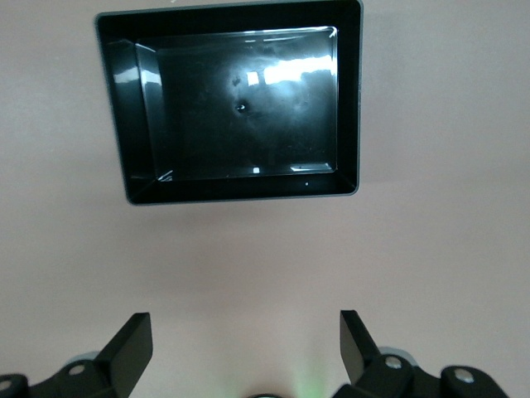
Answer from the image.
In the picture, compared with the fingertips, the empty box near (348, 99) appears higher.
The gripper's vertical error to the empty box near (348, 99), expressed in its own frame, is 16.8 cm up.
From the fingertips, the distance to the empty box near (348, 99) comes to 37.5 cm.
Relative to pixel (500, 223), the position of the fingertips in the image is lower.
